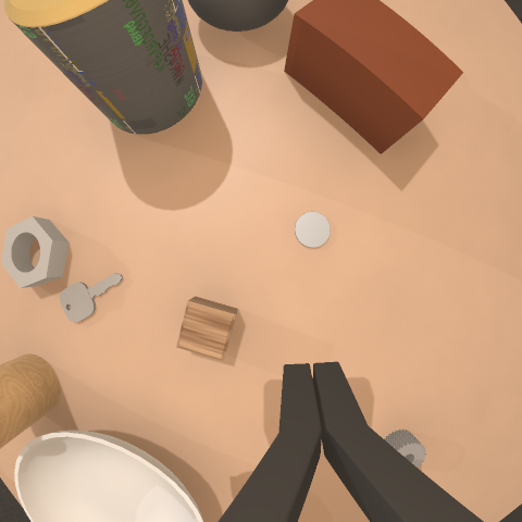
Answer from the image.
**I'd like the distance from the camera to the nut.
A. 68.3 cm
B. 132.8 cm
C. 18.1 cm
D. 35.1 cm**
C

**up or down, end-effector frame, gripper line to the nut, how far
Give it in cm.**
Up: 1.9 cm

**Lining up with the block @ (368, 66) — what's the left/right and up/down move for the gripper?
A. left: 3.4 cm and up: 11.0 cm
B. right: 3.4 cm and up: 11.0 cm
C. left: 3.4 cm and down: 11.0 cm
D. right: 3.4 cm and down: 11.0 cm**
B

